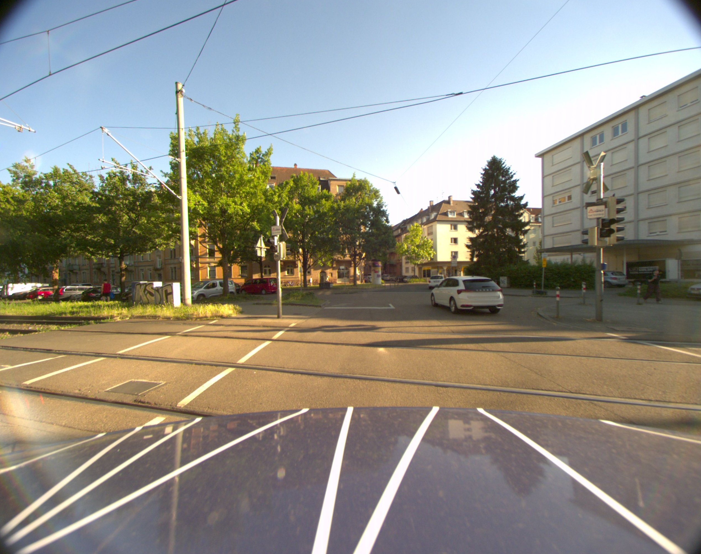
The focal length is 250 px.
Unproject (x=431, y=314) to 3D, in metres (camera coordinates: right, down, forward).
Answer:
(3.45, 1.58, 10.71)

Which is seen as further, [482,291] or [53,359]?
[482,291]

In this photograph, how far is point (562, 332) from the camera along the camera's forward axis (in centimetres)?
711

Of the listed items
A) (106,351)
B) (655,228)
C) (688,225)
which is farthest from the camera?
(655,228)

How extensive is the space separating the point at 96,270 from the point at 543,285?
74.5 meters

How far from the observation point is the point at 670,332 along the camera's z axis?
21.6 feet

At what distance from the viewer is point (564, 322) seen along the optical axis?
8.08m

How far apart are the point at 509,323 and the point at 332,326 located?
580 centimetres

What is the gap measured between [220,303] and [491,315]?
51.9 feet

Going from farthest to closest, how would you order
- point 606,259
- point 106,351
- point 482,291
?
point 606,259 > point 482,291 > point 106,351

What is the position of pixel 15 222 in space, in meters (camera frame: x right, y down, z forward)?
(-24.89, -4.04, 18.85)

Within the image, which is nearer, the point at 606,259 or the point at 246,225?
the point at 246,225

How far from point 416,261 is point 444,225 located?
9508 millimetres

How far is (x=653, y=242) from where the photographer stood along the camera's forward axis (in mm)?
22254

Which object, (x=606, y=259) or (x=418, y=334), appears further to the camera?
(x=606, y=259)

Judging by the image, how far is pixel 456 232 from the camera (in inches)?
2034

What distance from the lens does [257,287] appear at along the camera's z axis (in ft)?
95.9

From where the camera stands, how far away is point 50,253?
855 inches

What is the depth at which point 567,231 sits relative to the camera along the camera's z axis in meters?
34.4

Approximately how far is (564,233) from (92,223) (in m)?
52.8

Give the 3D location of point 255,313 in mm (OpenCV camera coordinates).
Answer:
(-4413, 1707, 11733)

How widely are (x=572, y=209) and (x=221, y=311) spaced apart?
43.4 meters

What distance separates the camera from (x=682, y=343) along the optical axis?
556 cm
